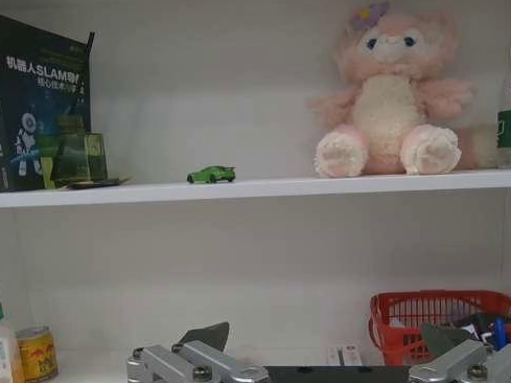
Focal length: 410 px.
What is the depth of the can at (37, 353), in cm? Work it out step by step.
Actual span: about 9.9 cm
Opposite edges: (32, 327), (43, 381)
Span in the image = sqrt((43 - 32)^2 + (381 - 327)^2) = 55 px
Distance from the camera = focal length * actual span / span in the image = 410 * 9.9 / 55 = 73.8 cm
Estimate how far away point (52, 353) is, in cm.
74.7
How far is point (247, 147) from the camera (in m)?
0.770
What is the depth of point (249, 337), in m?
0.837
